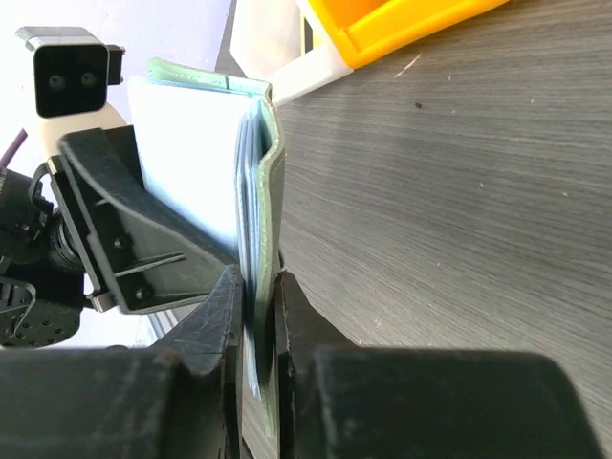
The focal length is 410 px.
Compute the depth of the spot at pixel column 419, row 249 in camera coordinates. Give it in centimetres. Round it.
Around 28 centimeters
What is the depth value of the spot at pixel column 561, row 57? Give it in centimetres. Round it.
Around 22 centimeters
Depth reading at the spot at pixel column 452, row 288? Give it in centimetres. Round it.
Around 25 centimeters
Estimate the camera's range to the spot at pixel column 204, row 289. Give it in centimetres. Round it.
Around 19 centimeters
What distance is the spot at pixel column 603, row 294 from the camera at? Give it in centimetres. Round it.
Around 19 centimeters
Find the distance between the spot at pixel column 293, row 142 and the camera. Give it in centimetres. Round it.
Around 42 centimeters
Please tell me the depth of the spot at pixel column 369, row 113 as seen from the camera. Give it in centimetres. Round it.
Around 33 centimeters
